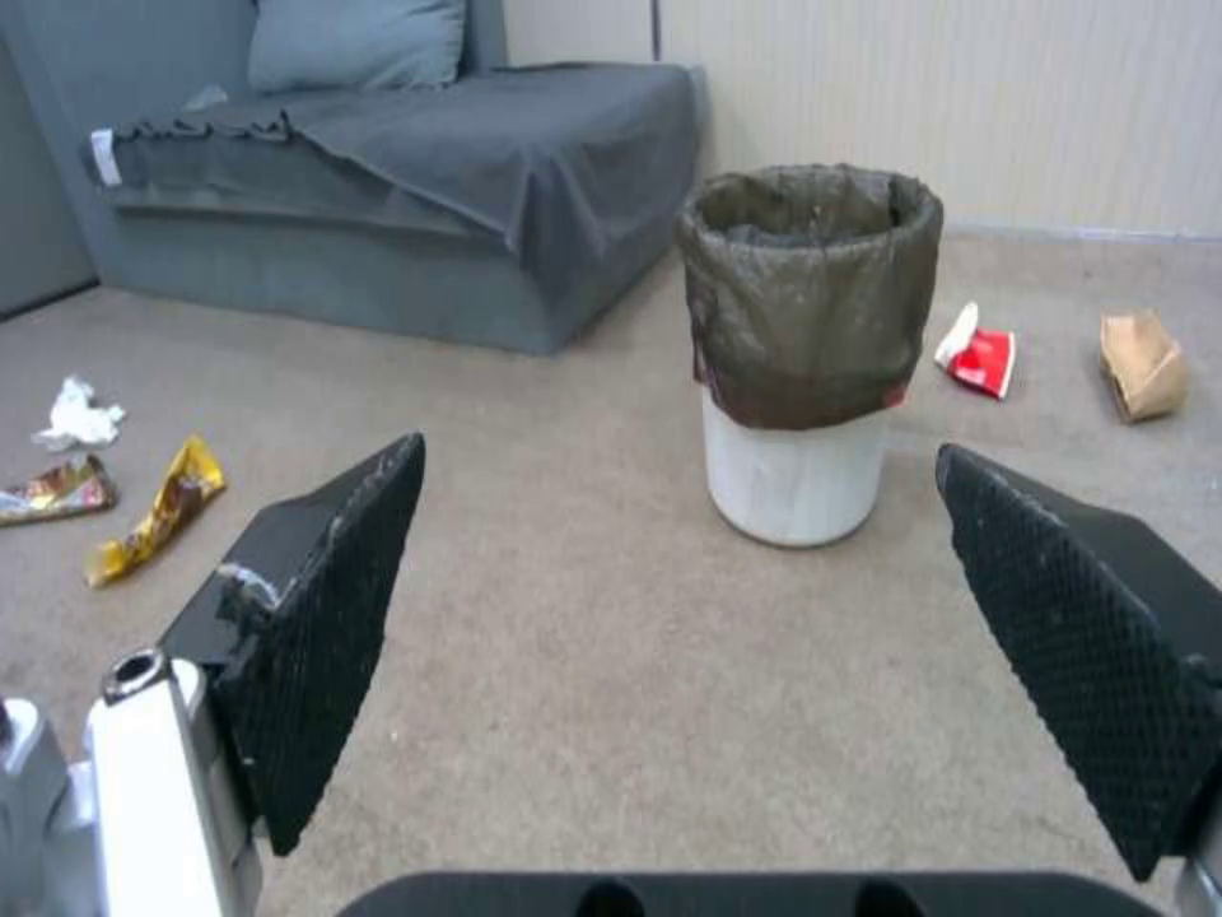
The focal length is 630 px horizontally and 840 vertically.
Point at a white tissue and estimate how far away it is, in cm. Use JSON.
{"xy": [78, 424], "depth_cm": 102.3}
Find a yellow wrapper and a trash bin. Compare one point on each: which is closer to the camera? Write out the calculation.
Yellow wrapper: at (192, 479), depth ≈ 85.4 cm
Trash bin: at (808, 259), depth ≈ 53.5 cm
Compare the depths: 53.5 < 85.4
Closer: trash bin
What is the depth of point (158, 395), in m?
1.13
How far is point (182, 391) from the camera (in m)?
1.15
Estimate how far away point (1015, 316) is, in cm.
107.4
